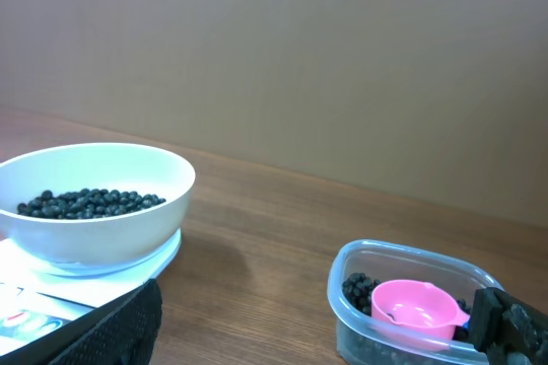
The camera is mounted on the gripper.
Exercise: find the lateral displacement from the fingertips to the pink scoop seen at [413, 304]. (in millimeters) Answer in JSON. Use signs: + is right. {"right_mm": 86}
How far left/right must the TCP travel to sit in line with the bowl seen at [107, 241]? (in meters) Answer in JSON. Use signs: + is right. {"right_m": -0.173}
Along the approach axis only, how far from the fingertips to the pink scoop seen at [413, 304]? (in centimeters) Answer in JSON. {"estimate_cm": 16.3}
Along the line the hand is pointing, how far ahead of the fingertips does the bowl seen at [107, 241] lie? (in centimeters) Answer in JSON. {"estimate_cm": 14.5}
